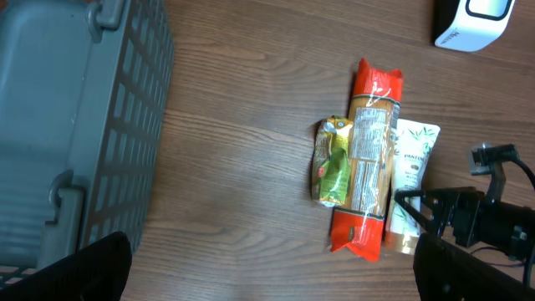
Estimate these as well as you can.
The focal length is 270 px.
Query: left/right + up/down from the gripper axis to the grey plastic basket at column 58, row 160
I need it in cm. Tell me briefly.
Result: Move 31.0 cm to the left and 11.3 cm down.
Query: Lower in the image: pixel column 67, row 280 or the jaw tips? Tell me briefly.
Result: Pixel column 67, row 280 is lower in the image.
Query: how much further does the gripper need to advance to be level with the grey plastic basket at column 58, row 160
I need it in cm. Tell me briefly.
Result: 27.8 cm or so.
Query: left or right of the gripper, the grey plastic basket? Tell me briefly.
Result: Left!
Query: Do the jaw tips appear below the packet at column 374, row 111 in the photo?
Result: Yes.
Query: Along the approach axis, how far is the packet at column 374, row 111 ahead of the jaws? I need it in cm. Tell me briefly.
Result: Something like 32.9 cm.
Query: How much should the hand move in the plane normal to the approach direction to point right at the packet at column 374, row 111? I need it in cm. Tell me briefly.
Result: Go 16.0 cm to the right and 5.6 cm down.
